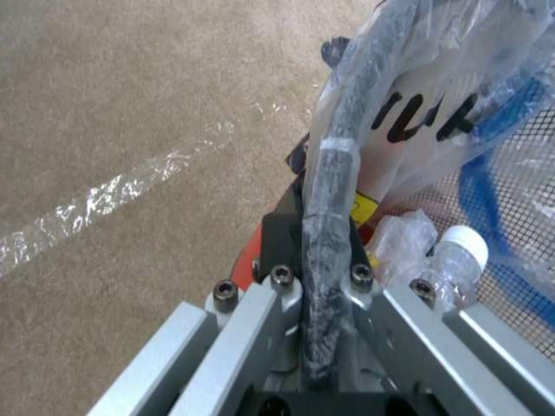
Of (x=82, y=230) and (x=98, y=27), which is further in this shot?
(x=98, y=27)

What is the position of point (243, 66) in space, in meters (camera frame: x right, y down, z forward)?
(-0.081, -0.253, 0.685)

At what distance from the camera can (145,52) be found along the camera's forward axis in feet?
2.002

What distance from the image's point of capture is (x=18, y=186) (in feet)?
1.394

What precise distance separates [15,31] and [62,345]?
469 mm

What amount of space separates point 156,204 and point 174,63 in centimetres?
27.2

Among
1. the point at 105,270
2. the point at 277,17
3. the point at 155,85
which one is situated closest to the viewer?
the point at 105,270

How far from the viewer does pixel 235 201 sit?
535 millimetres

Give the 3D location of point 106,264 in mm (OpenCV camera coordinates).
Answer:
(-256, 67, 422)

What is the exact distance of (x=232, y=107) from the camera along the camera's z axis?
0.622 meters

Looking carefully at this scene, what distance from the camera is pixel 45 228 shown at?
414 millimetres

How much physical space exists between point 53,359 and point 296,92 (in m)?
0.602

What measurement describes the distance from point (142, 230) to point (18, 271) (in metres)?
0.159

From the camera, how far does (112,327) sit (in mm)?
394

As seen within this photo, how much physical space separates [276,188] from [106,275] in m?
0.316

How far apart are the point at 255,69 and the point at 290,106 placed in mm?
112

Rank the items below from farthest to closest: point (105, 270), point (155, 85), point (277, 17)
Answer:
point (277, 17) → point (155, 85) → point (105, 270)

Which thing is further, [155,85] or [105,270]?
[155,85]

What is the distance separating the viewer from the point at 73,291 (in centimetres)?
39.5

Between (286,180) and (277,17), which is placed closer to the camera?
(286,180)

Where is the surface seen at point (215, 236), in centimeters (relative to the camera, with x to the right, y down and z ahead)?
(-10.8, 4.0, 49.5)

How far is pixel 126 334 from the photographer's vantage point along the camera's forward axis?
15.61 inches

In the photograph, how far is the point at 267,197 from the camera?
22.07 inches
